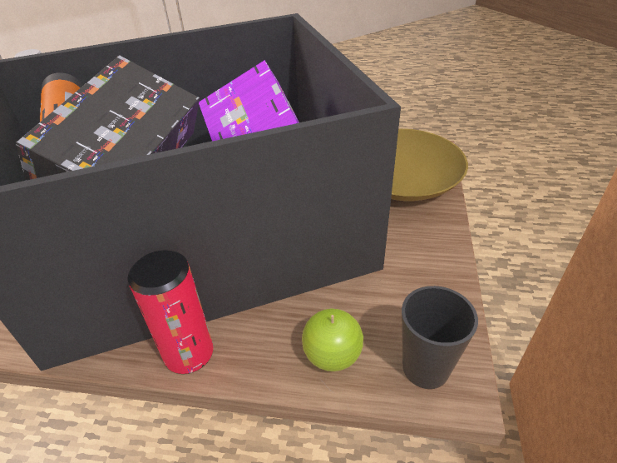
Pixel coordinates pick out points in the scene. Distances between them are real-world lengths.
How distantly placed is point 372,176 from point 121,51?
14.47 inches

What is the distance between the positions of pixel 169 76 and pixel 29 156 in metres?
0.27

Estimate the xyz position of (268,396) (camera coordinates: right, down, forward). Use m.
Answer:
(-0.040, 0.163, 0.453)

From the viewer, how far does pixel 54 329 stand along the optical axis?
17.81 inches

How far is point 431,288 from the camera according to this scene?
0.43 metres

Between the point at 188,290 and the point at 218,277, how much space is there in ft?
0.25

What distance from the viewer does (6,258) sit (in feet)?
1.26

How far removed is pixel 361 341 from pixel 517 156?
1916 millimetres

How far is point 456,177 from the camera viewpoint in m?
0.67

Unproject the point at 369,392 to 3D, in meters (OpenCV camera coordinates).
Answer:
(0.060, 0.158, 0.452)

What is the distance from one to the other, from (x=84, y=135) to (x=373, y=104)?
27.7 cm

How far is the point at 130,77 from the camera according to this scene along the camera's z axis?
18.79 inches

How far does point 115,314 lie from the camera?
467 millimetres

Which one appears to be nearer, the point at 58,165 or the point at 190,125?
the point at 58,165

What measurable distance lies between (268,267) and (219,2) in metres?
2.56

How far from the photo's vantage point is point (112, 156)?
16.51 inches

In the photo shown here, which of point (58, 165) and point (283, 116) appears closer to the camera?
point (58, 165)

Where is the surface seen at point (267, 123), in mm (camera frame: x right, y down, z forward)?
(-46, -120, 510)

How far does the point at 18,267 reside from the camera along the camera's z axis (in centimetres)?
39.5

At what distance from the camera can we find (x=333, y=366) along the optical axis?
443mm
